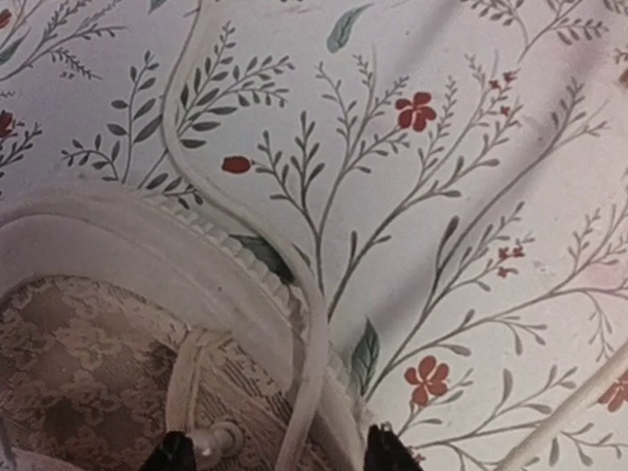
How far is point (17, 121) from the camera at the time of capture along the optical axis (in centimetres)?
16.0

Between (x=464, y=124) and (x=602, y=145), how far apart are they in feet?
0.178

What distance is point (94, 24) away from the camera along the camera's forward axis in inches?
6.36

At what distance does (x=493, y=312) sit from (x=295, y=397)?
0.249 feet

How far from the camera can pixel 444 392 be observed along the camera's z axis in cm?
14.6

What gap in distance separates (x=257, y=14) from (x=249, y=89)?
3.0 cm

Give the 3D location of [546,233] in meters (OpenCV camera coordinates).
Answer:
(0.078, 0.000, 0.148)

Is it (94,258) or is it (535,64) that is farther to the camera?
(535,64)

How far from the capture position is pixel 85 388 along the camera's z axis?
113mm

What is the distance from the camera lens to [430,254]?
14.9 centimetres

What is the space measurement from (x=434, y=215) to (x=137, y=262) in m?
0.092

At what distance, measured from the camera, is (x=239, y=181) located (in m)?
0.154

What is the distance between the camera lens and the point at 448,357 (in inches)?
5.77

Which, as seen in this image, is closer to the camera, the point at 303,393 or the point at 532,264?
the point at 303,393

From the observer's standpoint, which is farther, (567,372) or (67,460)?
(567,372)

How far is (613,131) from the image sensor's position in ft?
0.490

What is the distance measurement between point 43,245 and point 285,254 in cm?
7.4

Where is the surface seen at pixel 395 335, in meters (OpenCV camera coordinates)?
(0.026, 0.032, 0.148)

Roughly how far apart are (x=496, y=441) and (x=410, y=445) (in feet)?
0.097

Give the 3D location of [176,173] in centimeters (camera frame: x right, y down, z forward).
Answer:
(-4.6, -2.1, 15.5)

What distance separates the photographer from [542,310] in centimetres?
14.6
